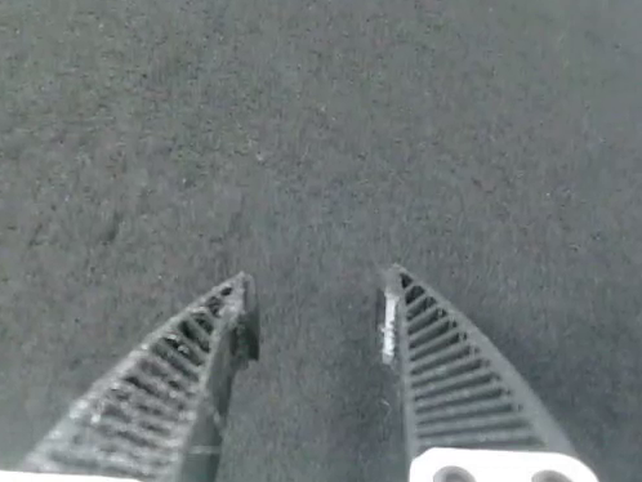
Depth order question: does the spot at pixel (576,436) come after the spot at pixel (291,28) going away from the camera? (Y/N)
N

Depth estimate for the spot at pixel (3,208), please.
0.181 metres

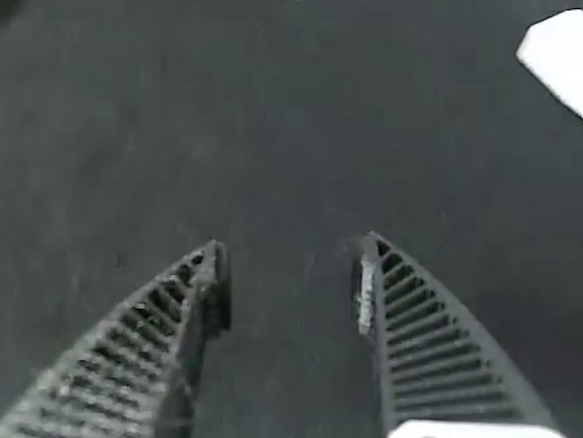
Depth order question: does the spot at pixel (90,352) come after the spot at pixel (23,356) going away from the camera? (Y/N)
N

Depth estimate for the spot at pixel (491,402), please.
0.093 metres

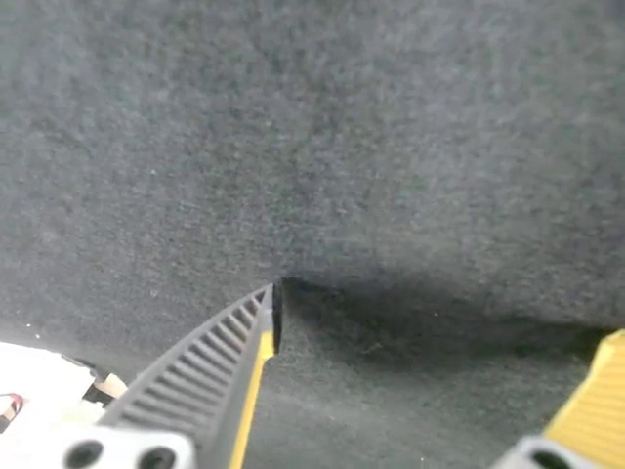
Depth order question: does the spot at pixel (161,411) come after the spot at pixel (170,234) going away from the camera? (Y/N)
N

Depth estimate for the spot at pixel (118,229), please.
0.175 metres

